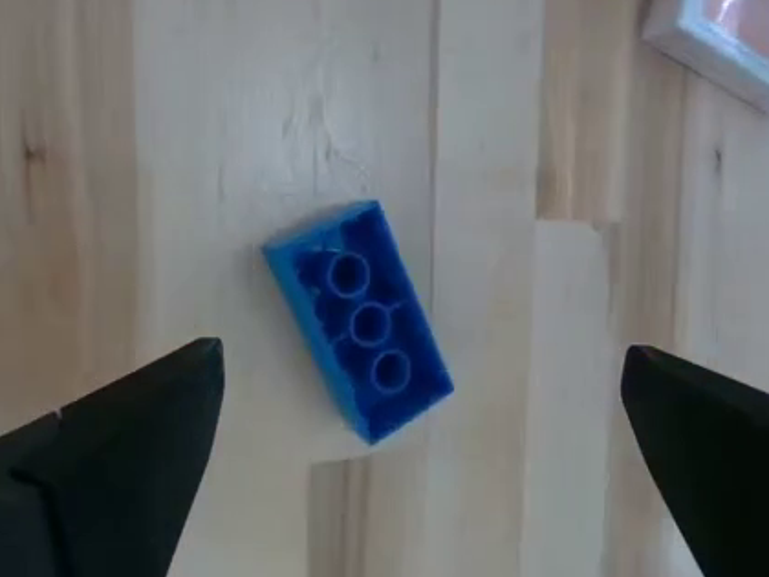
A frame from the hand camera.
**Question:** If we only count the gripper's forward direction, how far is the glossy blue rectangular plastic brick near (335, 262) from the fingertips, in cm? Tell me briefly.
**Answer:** It's 5.8 cm.

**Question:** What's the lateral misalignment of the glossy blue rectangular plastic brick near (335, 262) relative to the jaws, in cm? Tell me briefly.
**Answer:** Estimate: 2.0 cm left.

